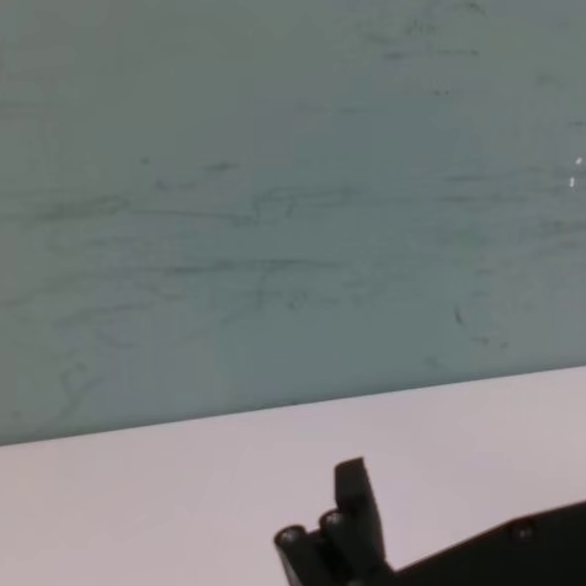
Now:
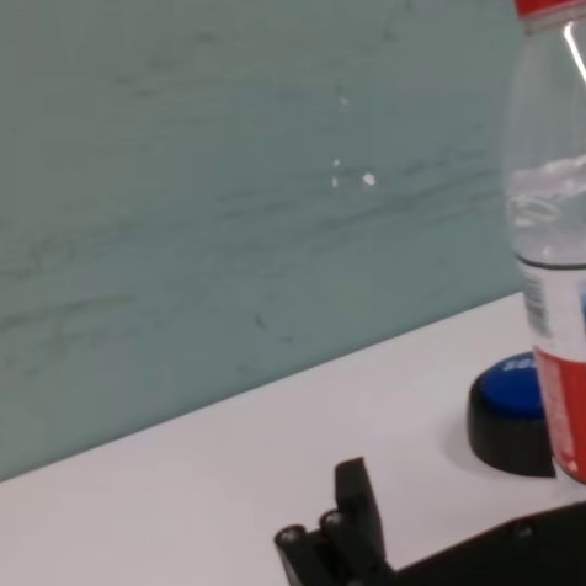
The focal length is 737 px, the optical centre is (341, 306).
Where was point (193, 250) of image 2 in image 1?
[409, 229]
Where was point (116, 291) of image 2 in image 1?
[324, 256]
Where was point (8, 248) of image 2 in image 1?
[234, 193]
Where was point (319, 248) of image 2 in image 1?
[539, 250]
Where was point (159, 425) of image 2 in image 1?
[337, 401]
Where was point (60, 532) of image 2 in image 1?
[236, 486]
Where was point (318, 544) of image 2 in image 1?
on the gripper
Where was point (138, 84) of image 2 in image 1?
[393, 47]
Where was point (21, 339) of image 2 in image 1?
[227, 286]
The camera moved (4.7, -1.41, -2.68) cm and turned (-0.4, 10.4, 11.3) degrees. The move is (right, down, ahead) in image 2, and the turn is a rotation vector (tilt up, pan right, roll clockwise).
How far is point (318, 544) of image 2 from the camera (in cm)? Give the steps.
Same point in image 1: it moves with the camera, so can't triangulate
Estimated depth: about 15.5 cm
